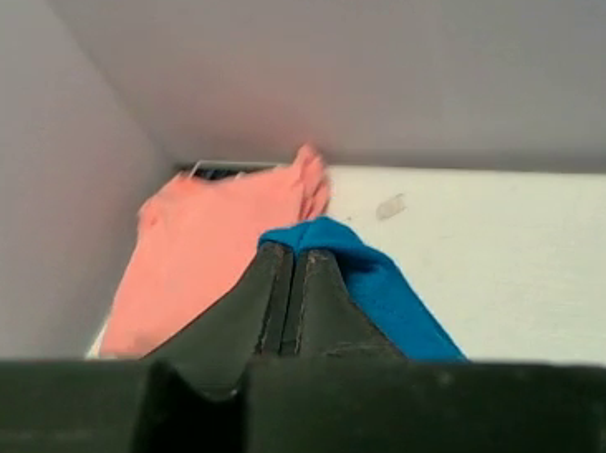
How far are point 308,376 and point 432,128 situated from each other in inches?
23.76

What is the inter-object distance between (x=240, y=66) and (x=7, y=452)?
632 mm

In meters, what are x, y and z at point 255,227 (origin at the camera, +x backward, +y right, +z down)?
(-0.624, -0.044, 0.000)

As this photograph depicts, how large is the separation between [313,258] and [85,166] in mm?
633

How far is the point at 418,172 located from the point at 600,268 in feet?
0.666

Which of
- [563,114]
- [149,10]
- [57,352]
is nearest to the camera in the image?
[563,114]

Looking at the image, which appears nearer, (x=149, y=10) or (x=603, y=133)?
(x=603, y=133)

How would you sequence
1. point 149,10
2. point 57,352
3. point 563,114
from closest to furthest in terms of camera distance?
point 563,114
point 149,10
point 57,352

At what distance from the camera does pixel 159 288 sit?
62.4cm

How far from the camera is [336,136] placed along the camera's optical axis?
2.215ft

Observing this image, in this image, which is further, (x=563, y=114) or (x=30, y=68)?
(x=30, y=68)

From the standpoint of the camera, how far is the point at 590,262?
526 millimetres

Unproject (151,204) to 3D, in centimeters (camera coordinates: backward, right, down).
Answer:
(-71.6, -16.5, -2.5)

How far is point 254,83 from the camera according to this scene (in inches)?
25.65

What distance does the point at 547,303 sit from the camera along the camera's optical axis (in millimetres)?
518

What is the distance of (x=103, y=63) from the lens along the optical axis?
70.6cm

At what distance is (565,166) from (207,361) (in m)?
0.580

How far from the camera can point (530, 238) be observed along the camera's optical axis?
56.0 cm

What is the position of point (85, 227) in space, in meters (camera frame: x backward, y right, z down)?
(-0.716, -0.236, 0.000)

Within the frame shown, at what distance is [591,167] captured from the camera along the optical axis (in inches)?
23.02

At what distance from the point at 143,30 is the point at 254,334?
0.611 m

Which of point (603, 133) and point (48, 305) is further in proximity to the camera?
point (48, 305)

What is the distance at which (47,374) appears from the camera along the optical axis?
3.5 centimetres
